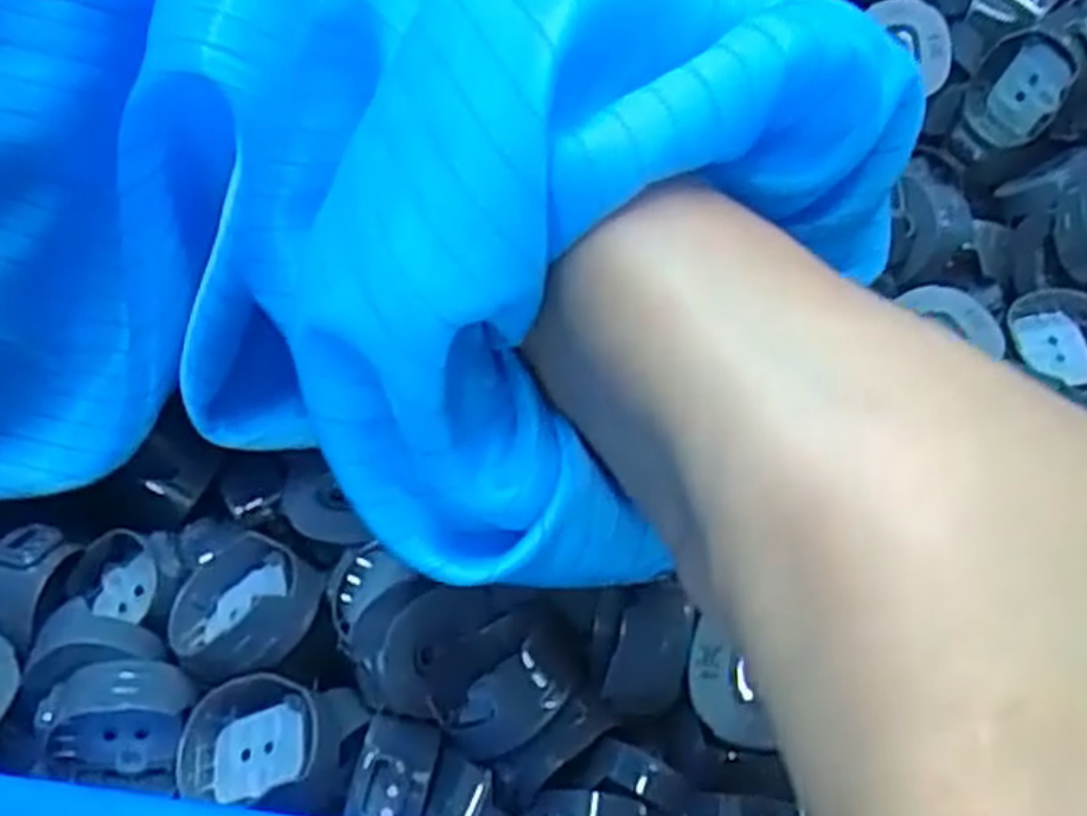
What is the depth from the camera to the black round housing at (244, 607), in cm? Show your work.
Edges: (295, 553), (189, 673)
Actual size across the view ≈ 3.2 cm
Apparent size = √((295 − 189)² + (673 − 553)²) = 160 px
Focal length ≈ 1040 px
Distance from the camera = focal length × actual size ÷ apparent size = 1040 × 3.2 ÷ 160 = 20.8 cm
